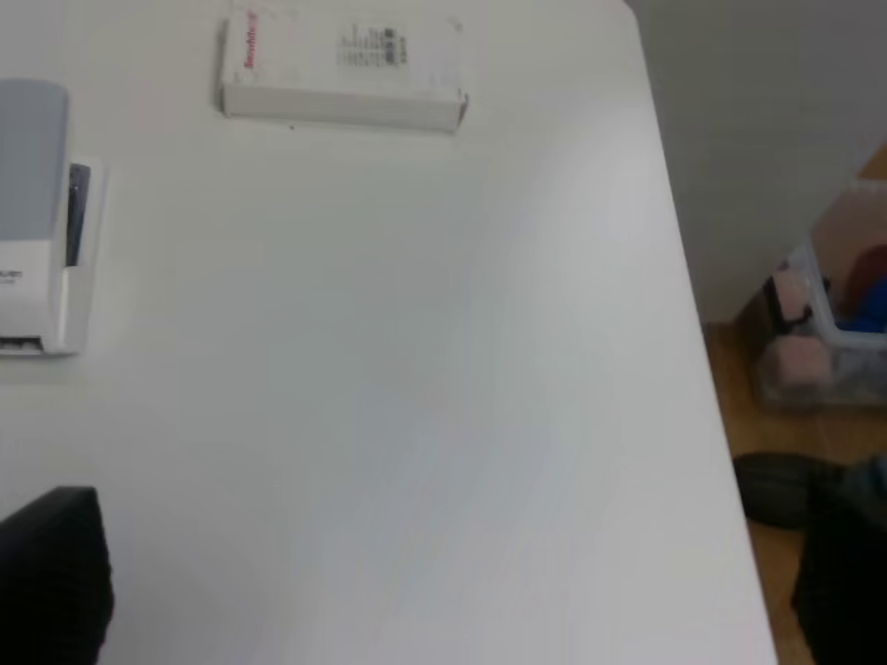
[request] How far are you from the stapler at pixel column 36, row 208? Measure from the fingertips.
[reply] 369 millimetres.
